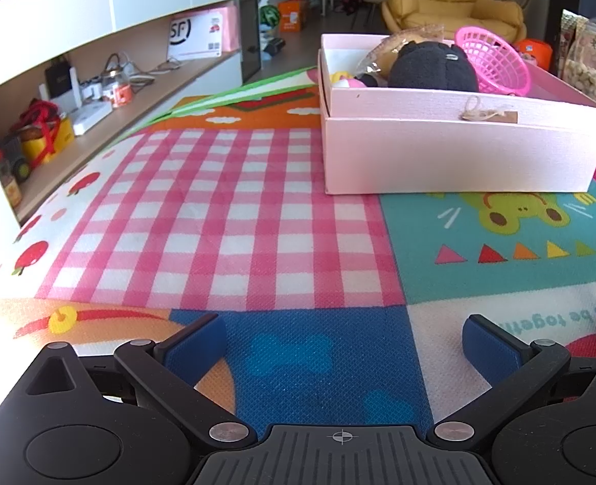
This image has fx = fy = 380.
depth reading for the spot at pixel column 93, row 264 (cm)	19
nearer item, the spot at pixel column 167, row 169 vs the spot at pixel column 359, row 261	spot at pixel column 359, row 261
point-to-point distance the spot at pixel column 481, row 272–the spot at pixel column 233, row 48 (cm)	209
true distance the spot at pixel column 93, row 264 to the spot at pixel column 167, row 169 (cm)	10
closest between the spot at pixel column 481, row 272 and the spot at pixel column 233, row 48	spot at pixel column 481, row 272
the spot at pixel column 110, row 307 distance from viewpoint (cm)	17
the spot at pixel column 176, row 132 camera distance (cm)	31
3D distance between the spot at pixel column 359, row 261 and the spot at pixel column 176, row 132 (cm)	21
